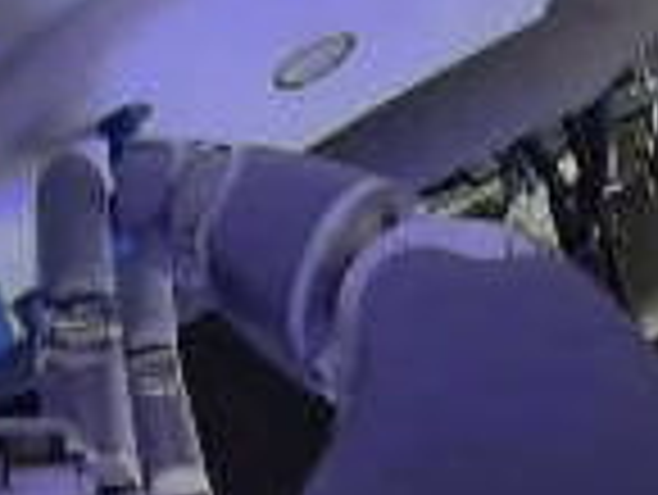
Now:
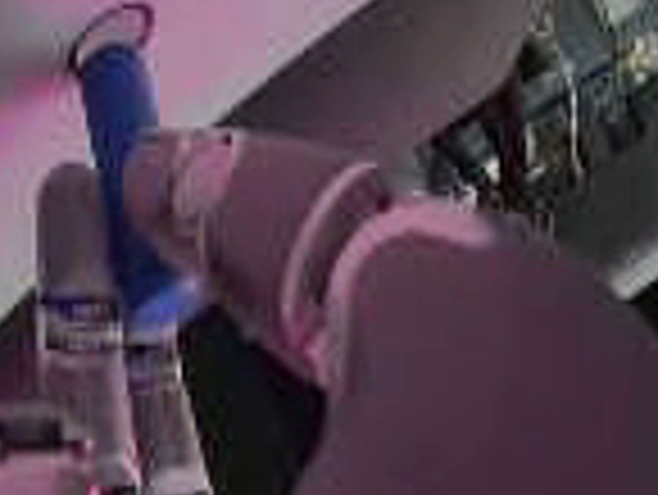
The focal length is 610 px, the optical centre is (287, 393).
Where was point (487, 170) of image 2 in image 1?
[564, 173]
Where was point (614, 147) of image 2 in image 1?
out of view
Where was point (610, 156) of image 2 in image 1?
out of view
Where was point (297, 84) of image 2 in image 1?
[430, 94]
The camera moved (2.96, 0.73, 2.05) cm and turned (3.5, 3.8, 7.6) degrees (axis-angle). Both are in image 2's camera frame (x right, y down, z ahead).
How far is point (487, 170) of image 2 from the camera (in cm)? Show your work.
Match in image 1: (564, 173)
Lens distortion: too large to triangulate
Depth by eye ≈ 80.3 cm
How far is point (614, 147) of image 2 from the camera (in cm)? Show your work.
Match in image 1: out of view, so can't triangulate
Depth by eye ≈ 133.5 cm
